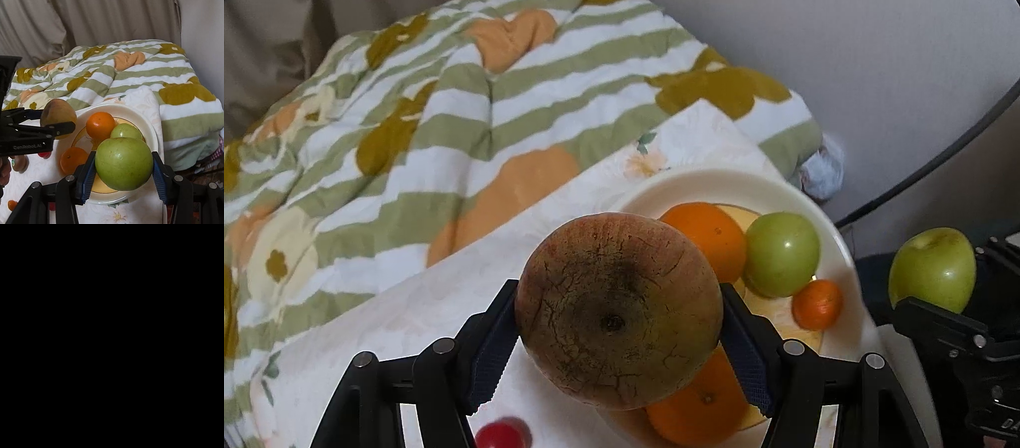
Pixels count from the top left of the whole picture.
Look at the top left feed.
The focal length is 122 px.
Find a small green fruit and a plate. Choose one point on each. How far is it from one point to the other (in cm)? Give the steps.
Small green fruit: at (126, 131), depth ≈ 19.5 cm
Plate: at (151, 127), depth ≈ 21.2 cm
Offset in the image plane ≈ 4.5 cm
Depth offset = 21.2 − 19.5 = 1.7 cm
Distance = √(offset in the image plane² + depth offset²) = √(4.5² + 1.7²) = 4.8 cm
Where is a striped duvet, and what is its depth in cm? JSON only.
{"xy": [115, 73], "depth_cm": 68.8}
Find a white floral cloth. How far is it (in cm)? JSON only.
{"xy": [115, 223], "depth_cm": 16.1}
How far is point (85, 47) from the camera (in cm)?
102.5
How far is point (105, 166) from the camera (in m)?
0.088
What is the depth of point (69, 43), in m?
1.023
